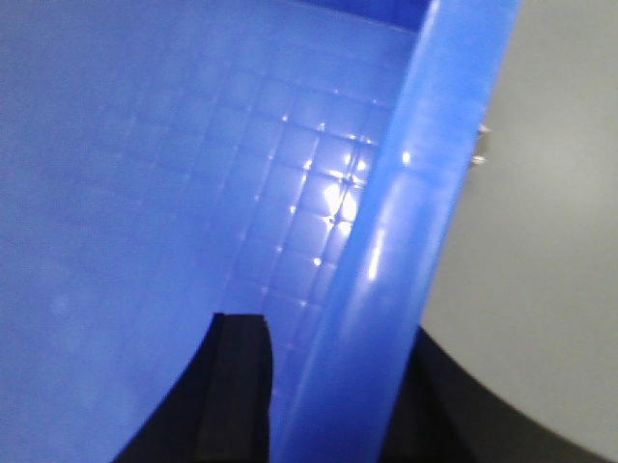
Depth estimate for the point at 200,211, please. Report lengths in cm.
26.2 cm
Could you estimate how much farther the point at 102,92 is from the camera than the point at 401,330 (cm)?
19.3 cm
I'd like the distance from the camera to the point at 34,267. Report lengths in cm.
27.1 cm
